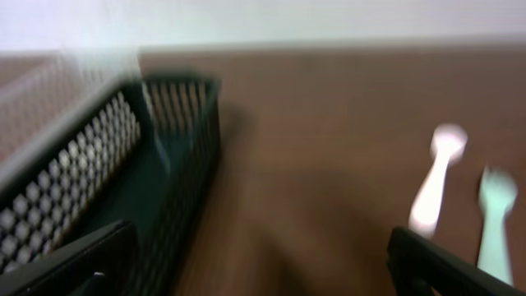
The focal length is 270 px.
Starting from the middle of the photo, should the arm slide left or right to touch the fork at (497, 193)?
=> Right
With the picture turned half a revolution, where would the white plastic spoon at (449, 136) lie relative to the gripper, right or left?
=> Left
